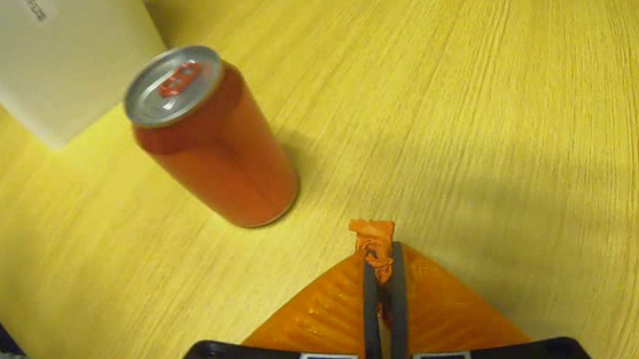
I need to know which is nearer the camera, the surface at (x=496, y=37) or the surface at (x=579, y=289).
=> the surface at (x=579, y=289)
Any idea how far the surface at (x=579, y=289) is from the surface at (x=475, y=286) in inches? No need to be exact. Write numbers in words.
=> two inches
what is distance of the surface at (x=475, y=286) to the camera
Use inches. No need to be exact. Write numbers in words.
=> seven inches
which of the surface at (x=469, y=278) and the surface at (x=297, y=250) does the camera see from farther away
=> the surface at (x=297, y=250)
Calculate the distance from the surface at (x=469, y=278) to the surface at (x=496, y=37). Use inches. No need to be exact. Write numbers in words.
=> eight inches
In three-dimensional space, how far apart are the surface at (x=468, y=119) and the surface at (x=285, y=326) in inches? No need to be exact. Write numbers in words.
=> seven inches
